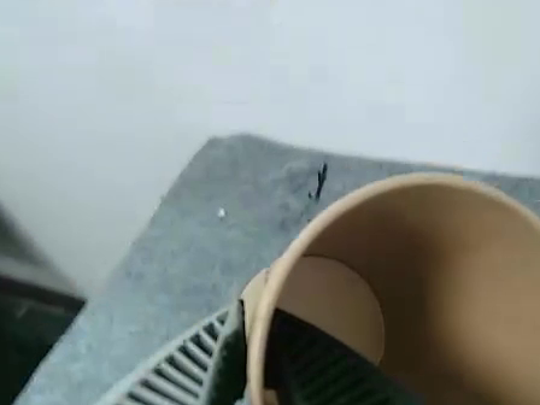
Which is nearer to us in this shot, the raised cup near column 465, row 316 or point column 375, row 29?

raised cup near column 465, row 316

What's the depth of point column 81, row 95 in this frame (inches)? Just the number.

29.9

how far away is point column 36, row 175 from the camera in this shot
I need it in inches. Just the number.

39.7

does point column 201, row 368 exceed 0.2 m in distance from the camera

no

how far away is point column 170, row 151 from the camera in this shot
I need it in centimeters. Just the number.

75.3

